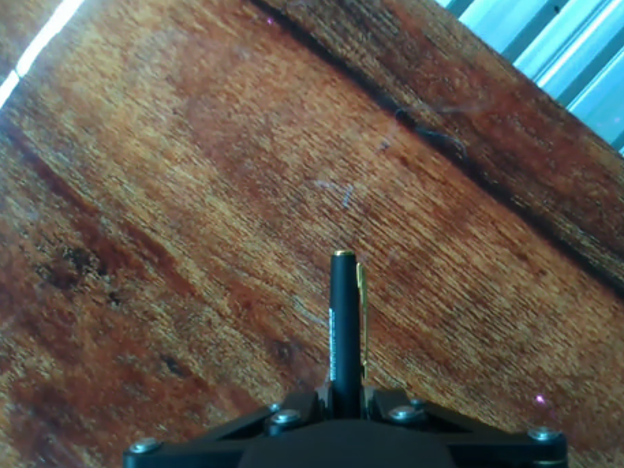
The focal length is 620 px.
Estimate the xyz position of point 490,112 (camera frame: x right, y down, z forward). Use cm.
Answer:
(10.1, -6.8, 34.1)

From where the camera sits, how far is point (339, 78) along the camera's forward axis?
13.80 inches

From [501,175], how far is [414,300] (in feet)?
0.30

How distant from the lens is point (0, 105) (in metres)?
0.39

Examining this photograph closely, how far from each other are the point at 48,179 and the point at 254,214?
0.420ft

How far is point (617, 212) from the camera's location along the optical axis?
1.115 feet

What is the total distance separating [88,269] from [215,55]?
154 millimetres

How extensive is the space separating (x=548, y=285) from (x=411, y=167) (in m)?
0.11

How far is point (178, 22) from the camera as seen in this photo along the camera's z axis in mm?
359

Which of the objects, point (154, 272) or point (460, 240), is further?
point (154, 272)

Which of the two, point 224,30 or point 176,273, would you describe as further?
point 176,273

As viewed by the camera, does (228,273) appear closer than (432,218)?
No

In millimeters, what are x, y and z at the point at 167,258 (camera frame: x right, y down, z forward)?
(-88, 15, 386)

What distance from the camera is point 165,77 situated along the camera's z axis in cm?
36.6

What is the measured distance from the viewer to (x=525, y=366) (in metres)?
0.36

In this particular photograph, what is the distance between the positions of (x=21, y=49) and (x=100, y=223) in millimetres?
110

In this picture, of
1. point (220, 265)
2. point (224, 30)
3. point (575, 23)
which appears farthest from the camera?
point (220, 265)

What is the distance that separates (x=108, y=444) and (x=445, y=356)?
226 millimetres

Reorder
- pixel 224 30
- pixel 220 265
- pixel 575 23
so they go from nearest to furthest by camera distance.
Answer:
pixel 575 23, pixel 224 30, pixel 220 265

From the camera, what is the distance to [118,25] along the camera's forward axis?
36.5 centimetres

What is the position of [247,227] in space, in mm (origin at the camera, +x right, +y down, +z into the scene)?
(-38, -4, 374)

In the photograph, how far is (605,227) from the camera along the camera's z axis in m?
0.34

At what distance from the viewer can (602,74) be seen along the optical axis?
33.0cm
